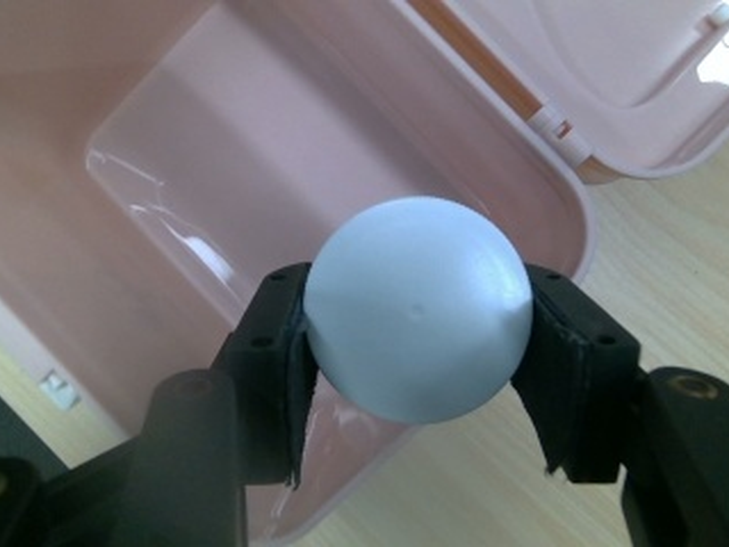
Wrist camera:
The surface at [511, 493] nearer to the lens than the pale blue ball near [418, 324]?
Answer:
No
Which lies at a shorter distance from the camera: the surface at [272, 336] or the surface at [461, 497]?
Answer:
surface at [272, 336]
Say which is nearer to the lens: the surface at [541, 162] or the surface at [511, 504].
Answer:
surface at [541, 162]
